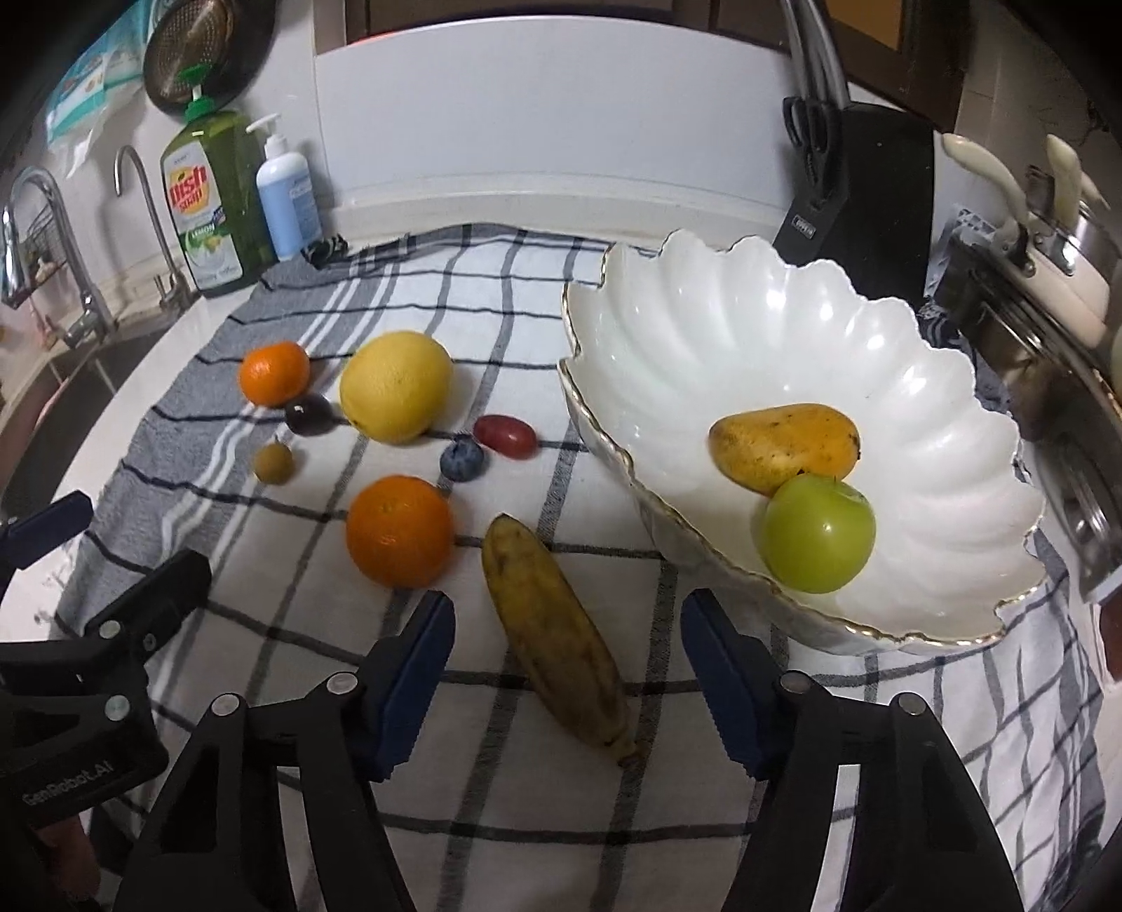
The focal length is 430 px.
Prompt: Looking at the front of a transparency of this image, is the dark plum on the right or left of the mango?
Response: Left

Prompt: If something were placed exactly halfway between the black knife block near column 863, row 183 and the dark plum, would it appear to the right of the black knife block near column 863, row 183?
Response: No

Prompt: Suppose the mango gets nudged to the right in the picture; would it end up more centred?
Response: No

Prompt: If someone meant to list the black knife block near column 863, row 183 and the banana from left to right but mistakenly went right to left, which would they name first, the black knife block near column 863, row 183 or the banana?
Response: The black knife block

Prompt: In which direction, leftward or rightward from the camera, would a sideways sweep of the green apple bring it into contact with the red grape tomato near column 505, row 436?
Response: Leftward

